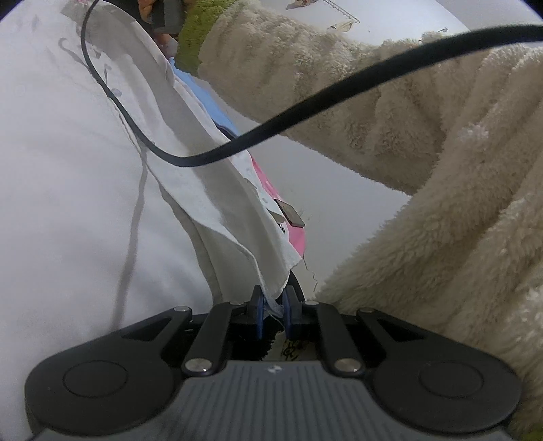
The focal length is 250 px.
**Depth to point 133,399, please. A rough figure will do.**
~4 centimeters

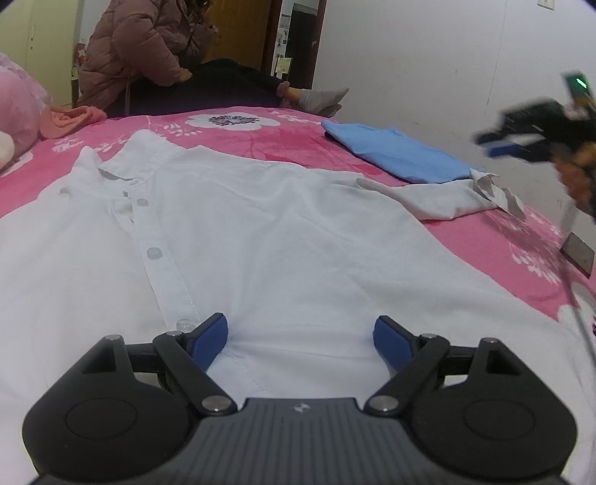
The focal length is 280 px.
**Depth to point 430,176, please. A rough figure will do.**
~41 centimeters

